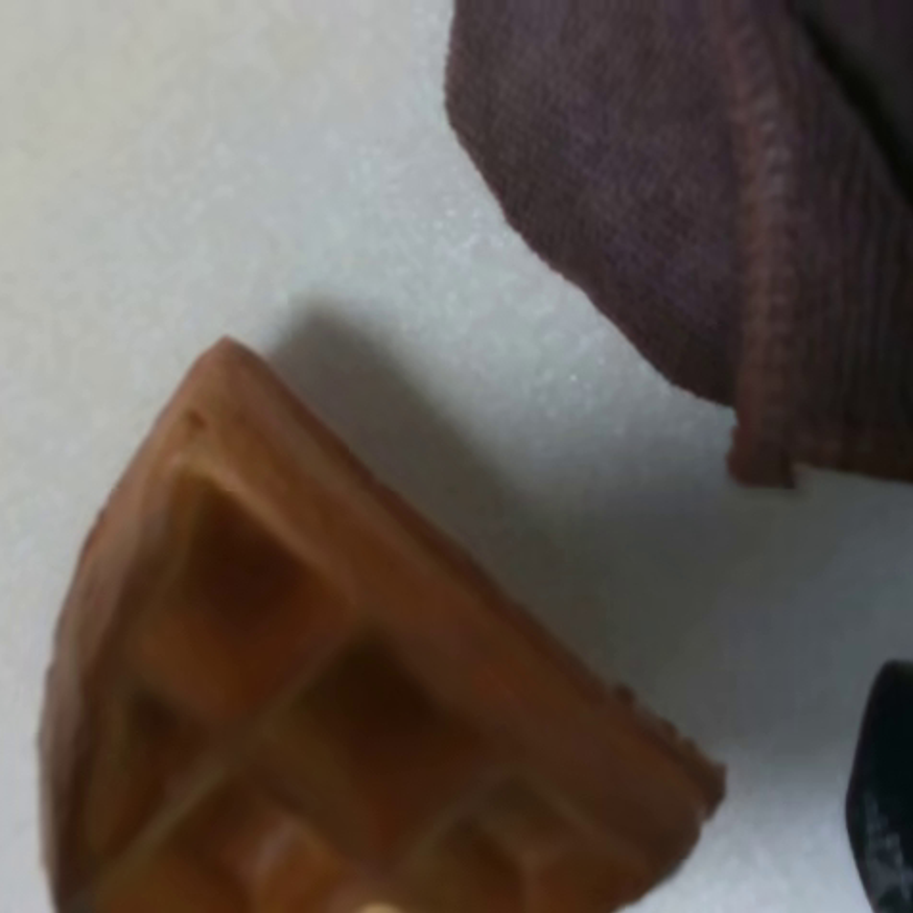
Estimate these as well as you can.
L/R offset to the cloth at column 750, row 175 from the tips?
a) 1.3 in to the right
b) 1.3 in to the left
a
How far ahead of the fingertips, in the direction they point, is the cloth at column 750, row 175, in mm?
6 mm
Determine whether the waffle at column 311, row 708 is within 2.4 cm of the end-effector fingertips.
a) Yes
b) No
a
